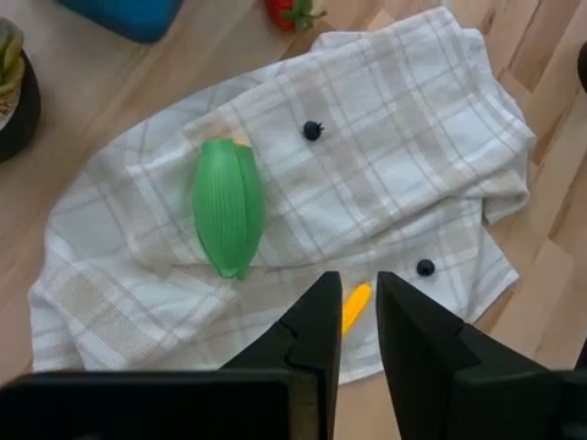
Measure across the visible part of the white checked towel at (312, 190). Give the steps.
Actual span ≈ 37.6 cm
Opposite edges: (46, 239), (526, 152)
Apparent span = sqrt((526 - 46)^2 + (239 - 152)^2) = 488 px
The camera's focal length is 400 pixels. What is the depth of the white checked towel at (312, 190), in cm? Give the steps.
Depth = focal length * actual span / apparent span = 400 * 37.6 / 488 = 30.8 cm
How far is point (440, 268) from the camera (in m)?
0.349
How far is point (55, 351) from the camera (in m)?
0.254
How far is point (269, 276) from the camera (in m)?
0.301
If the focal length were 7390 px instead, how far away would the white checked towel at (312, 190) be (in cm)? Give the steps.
Depth = focal length * actual span / apparent span = 7390 * 37.6 / 488 = 569.4 cm
